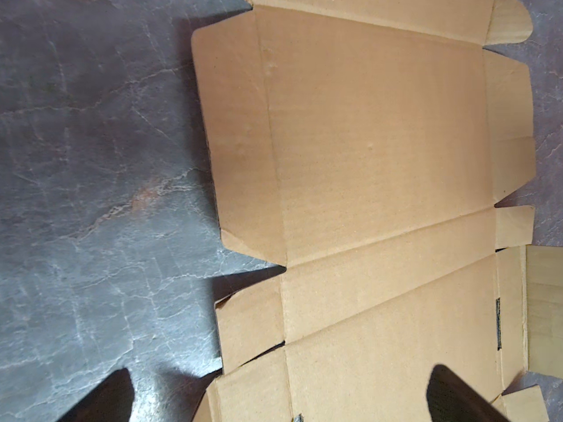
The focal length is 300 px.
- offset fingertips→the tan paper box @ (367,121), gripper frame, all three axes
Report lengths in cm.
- To get to the tan paper box @ (367,121): 7.0 centimetres to the right, 4.1 centimetres up and 18.2 centimetres forward.
